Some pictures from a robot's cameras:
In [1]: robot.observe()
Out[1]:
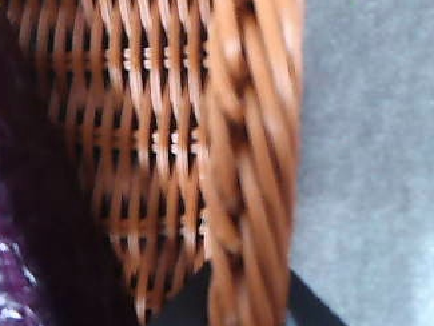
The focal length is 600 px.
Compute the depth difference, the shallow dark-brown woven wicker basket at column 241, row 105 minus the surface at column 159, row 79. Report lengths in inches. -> -2.3 inches
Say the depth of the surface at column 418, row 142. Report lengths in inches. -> 5.8 inches
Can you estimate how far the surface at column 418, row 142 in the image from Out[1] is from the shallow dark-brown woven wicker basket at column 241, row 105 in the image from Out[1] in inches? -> 2.9 inches
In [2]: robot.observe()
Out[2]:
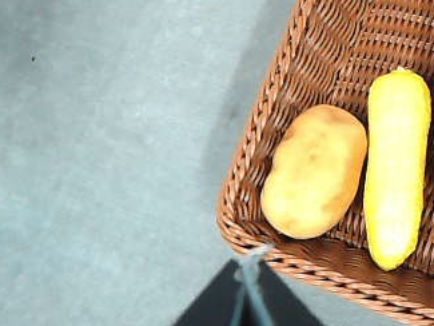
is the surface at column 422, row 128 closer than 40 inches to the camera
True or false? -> True
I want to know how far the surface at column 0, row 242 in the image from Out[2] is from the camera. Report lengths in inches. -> 19.7 inches
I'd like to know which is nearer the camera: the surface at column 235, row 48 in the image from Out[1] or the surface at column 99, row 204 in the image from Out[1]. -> The surface at column 235, row 48 in the image from Out[1]
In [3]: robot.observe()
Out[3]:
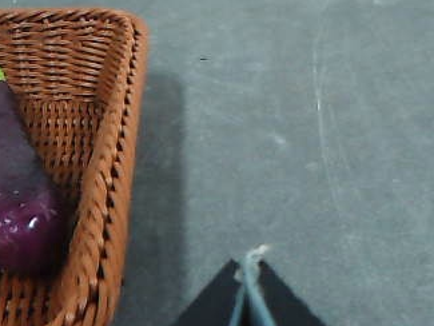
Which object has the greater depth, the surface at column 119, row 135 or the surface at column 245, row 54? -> The surface at column 245, row 54
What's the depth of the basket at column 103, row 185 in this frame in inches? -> 9.8 inches
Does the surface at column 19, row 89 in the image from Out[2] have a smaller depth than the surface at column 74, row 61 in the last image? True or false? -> False
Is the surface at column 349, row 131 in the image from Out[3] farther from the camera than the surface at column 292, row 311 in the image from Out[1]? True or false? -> True
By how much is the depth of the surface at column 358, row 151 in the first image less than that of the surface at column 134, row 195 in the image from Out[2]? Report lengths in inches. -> 13.0 inches
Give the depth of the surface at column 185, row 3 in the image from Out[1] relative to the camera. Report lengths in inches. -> 5.8 inches
